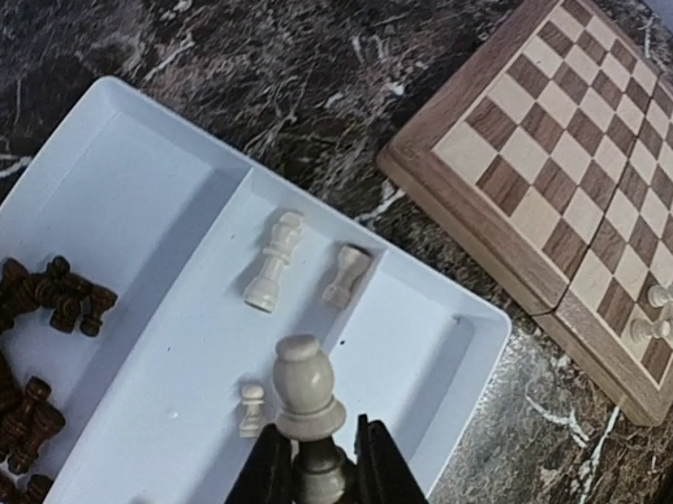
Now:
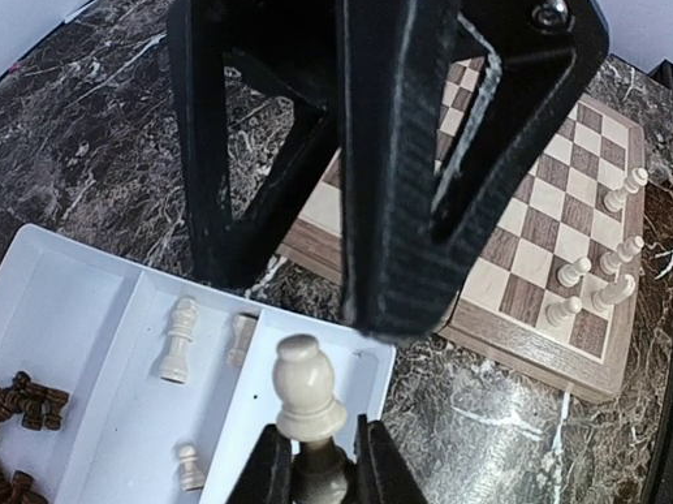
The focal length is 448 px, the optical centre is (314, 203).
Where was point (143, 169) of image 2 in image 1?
[256, 46]
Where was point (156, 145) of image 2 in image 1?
[275, 22]
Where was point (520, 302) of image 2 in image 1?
[613, 309]
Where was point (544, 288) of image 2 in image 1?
[635, 301]
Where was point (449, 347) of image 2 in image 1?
[537, 333]
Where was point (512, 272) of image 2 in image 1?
[614, 277]
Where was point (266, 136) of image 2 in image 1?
[401, 50]
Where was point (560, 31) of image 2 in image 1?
moved
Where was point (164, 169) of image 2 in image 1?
[281, 53]
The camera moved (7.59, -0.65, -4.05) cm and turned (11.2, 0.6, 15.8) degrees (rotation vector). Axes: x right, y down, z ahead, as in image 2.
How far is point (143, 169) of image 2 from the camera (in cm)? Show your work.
In image 1: (256, 46)
Lens distortion: too large to triangulate
Depth by eye ≈ 34.2 cm
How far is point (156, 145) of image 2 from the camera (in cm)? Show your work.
In image 1: (275, 22)
Lens distortion: too large to triangulate
Depth by eye ≈ 35.6 cm
